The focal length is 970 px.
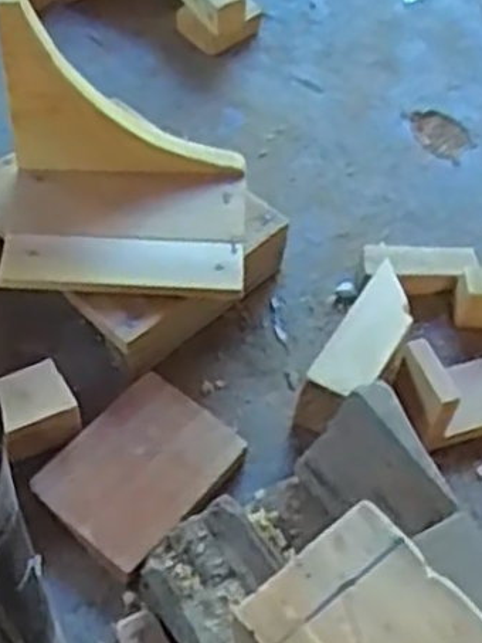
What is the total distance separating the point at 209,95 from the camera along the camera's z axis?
1071 mm

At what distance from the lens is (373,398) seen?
2.151 feet

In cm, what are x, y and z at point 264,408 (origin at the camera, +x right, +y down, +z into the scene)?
(1.9, 7.4, 84.7)

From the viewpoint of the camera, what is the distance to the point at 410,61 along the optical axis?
1.137m

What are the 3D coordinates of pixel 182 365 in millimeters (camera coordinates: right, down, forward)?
(-52, 38, 856)

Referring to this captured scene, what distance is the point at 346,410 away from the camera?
663 millimetres

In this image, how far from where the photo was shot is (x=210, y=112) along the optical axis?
3.407 ft

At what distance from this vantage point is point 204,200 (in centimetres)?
86.5

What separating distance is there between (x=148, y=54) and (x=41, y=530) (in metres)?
0.581

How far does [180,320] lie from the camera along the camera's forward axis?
0.829m

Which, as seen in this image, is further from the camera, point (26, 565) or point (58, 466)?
point (58, 466)

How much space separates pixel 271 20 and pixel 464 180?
31.4cm

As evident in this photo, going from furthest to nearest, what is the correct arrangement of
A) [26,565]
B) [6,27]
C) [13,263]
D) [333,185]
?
1. [333,185]
2. [13,263]
3. [6,27]
4. [26,565]

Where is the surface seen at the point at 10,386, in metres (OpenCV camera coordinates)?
(-0.181, 0.051, 0.755)

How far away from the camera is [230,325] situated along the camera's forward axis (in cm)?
87.8

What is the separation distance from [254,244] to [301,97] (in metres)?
0.284

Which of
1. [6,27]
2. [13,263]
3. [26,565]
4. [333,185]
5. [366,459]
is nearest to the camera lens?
[26,565]

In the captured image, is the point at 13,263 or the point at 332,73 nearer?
the point at 13,263

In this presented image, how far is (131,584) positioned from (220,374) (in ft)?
0.686

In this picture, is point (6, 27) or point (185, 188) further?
point (185, 188)

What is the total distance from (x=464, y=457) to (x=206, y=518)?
244 millimetres

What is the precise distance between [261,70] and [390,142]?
0.604 ft

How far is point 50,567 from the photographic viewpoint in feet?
2.399
